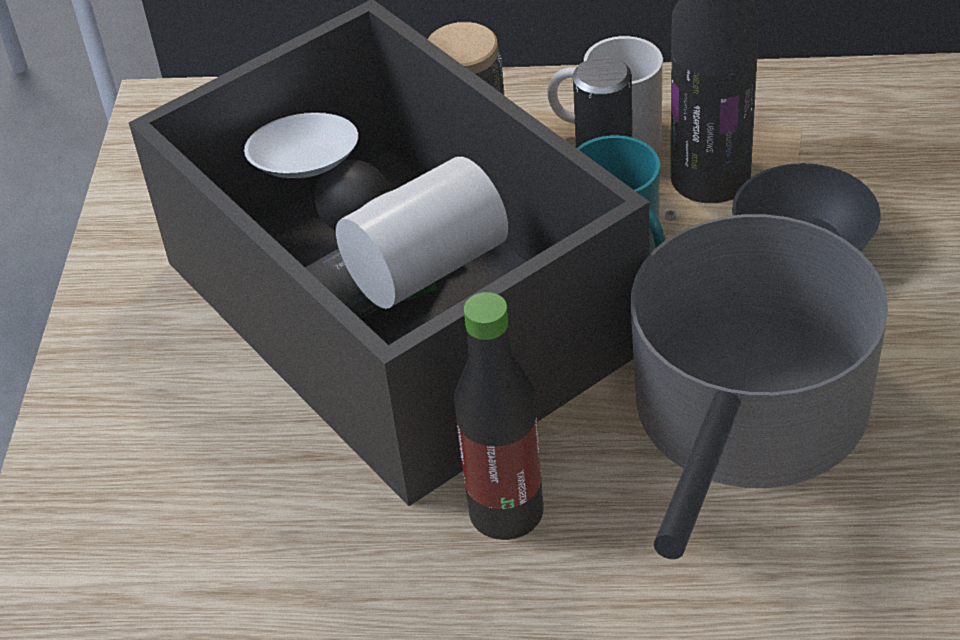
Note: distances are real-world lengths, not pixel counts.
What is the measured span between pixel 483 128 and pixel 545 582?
0.413 metres

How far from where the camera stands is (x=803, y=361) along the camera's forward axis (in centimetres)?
142.6

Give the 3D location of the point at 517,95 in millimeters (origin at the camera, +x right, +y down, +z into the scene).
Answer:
(38, -228, 1712)

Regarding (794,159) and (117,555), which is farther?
(794,159)

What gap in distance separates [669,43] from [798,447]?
72.9cm

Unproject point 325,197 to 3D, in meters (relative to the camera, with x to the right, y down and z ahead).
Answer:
(-0.135, -0.107, 1.473)

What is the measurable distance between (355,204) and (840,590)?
1.723ft

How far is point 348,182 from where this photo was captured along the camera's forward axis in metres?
1.467

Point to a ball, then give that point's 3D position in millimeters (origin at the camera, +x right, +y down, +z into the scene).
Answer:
[347,190], at (-115, -113, 1465)

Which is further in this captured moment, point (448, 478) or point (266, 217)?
point (266, 217)

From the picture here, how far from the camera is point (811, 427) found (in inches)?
50.91

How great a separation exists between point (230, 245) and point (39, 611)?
32.9cm

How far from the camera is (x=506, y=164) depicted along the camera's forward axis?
57.95 inches

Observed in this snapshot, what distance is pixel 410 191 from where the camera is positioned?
1.328 meters

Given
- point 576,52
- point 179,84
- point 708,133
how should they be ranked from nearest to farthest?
point 708,133 < point 179,84 < point 576,52

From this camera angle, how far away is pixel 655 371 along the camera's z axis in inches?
51.49

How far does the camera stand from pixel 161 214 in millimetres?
1513

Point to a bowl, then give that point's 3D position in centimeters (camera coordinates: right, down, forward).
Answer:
(301, 145), at (-16.1, -15.7, 152.0)

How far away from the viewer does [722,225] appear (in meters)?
1.397
